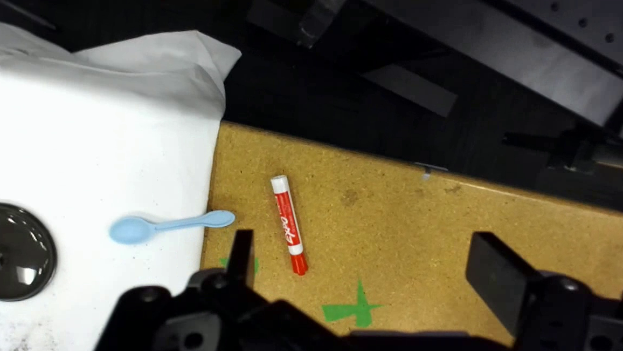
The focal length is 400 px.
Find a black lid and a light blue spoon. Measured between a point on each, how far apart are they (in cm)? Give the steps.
Black lid: at (2, 251), depth: about 43.9 cm
Light blue spoon: at (171, 224), depth: about 45.0 cm
Difference across the image: about 18.6 cm
Depth difference = 45.0 - 43.9 = 1.1 cm
Straight-line distance = sqrt(difference across the image^2 + depth difference^2) = sqrt(18.6^2 + 1.1^2) = 18.6 cm
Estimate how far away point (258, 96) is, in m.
1.092
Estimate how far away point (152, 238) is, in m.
0.460
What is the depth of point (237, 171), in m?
0.443
